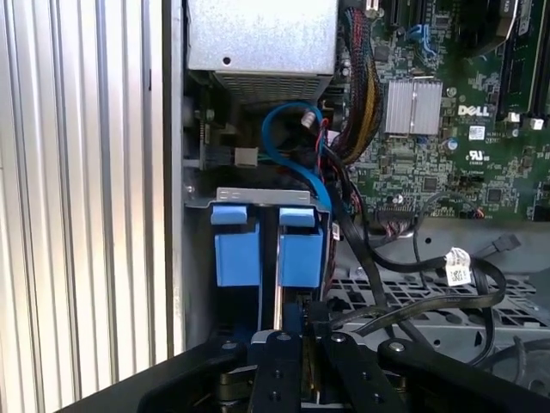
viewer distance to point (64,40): 30.0 centimeters
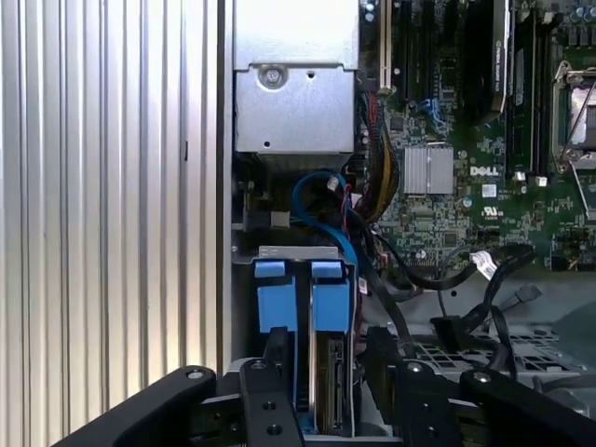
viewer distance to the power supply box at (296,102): 19.3 centimeters
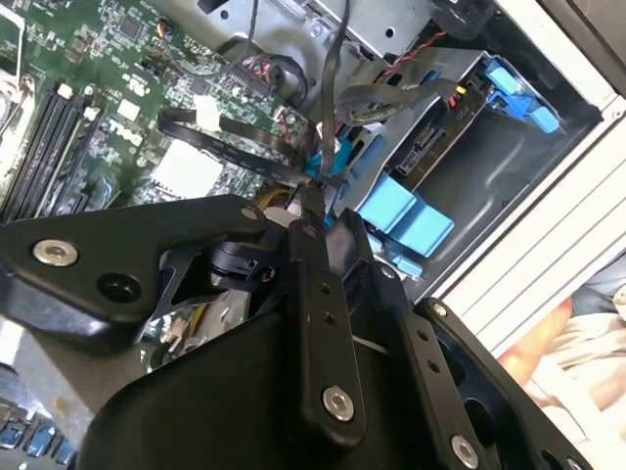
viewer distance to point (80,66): 28.0 centimeters
